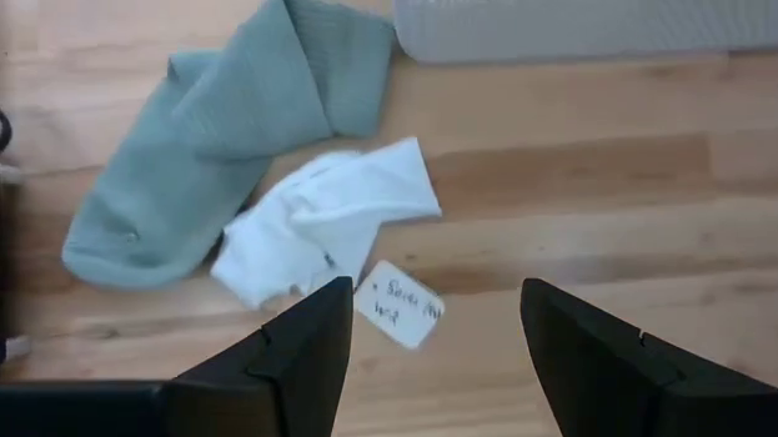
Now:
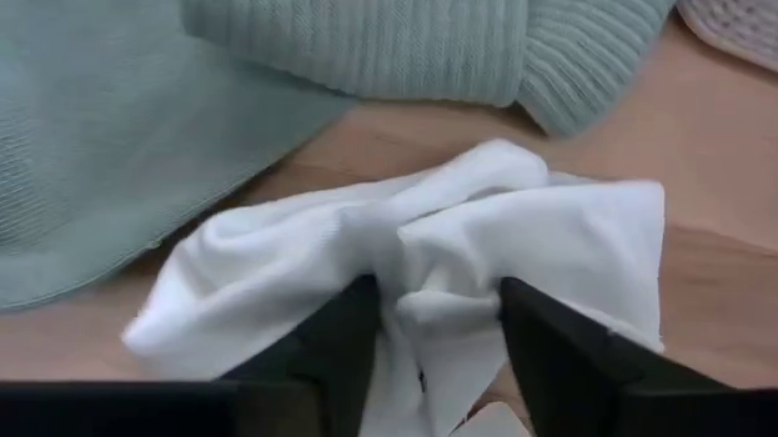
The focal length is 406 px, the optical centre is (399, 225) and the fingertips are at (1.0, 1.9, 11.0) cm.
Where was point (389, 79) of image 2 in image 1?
[278, 145]
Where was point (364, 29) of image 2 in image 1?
[258, 133]
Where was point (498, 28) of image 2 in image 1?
[307, 110]
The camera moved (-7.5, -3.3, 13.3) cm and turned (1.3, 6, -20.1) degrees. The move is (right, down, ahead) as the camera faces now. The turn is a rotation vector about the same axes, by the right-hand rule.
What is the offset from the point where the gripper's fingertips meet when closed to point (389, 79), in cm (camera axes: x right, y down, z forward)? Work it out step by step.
Match in image 1: (278, 145)
Lens distortion: small
Corrected for the turn = (278, 145) rotated by (-1.3, -6, 20.1) degrees = (267, 107)
Shift in x = 267 - 389 = -122 px
Pixels from centre = 267 - 399 = -132 px
Depth = (focal length * move right - pixels from centre * move ahead) / shift = (406 * (-7.5) - (-132) * 13.3) / (-122) = (-3045 - (-1755.6)) / (-122) = -1289.4 / (-122) = 10.6 cm
Right of the camera = (x - centre x) * depth / focal length = (389 - 399) * 10.6 / 406 = -0.3 cm
Down from the camera = (y - centre y) * depth / focal length = (79 - 225) * 10.6 / 406 = -3.8 cm
From the fingertips = (right, down, depth) - fingertips = (-0.3, -3.8, 10.6) - (1.0, 1.9, 11.0) = (-1.3, -5.7, -0.4) cm
If I closed now, would that point be between the fingertips? no
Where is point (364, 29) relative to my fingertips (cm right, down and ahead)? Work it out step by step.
Match in image 1: (258, 133)
Lens distortion: small
Corrected for the turn = (258, 133) rotated by (-1.3, -6, 20.1) degrees = (251, 88)
Shift in x = 251 - 364 = -113 px
Pixels from centre = 251 - 399 = -148 px
Depth = (focal length * move right - pixels from centre * move ahead) / shift = (406 * (-7.5) - (-148) * 13.3) / (-113) = (-3045 - (-1968.4)) / (-113) = -1076.6 / (-113) = 9.5 cm
Right of the camera = (x - centre x) * depth / focal length = (364 - 399) * 9.5 / 406 = -0.8 cm
Down from the camera = (y - centre y) * depth / focal length = (29 - 225) * 9.5 / 406 = -4.6 cm
From the fingertips = (right, down, depth) - fingertips = (-0.8, -4.6, 9.5) - (1.0, 1.9, 11.0) = (-1.8, -6.5, -1.5) cm
If I closed now, would that point be between the fingertips? no
